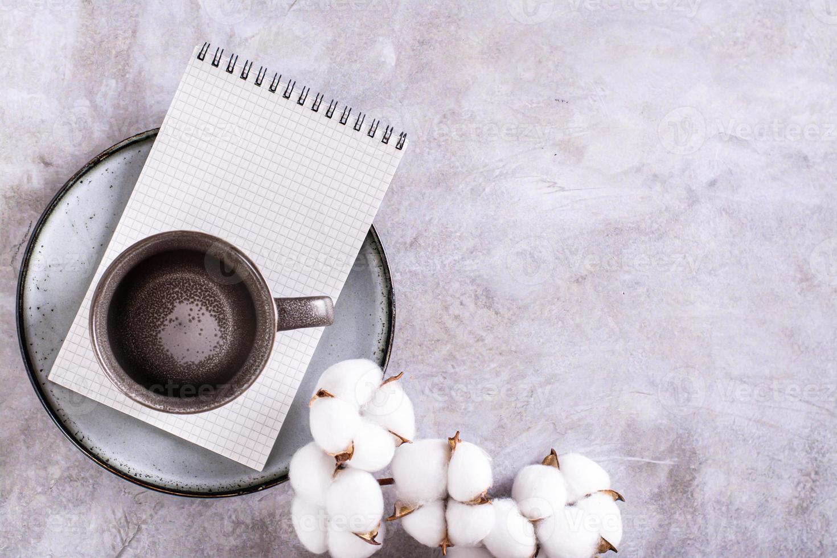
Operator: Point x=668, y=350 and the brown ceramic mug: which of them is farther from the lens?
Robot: I think point x=668, y=350.
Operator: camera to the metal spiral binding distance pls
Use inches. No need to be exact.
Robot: About 16 in.
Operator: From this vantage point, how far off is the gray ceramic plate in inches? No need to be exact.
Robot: I'd say 15 in.
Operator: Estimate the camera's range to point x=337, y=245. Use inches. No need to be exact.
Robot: Approximately 16 in.
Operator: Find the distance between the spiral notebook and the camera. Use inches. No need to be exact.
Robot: I'd estimate 16 in.
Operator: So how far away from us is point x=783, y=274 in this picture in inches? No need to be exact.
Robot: Point x=783, y=274 sits about 18 in away.
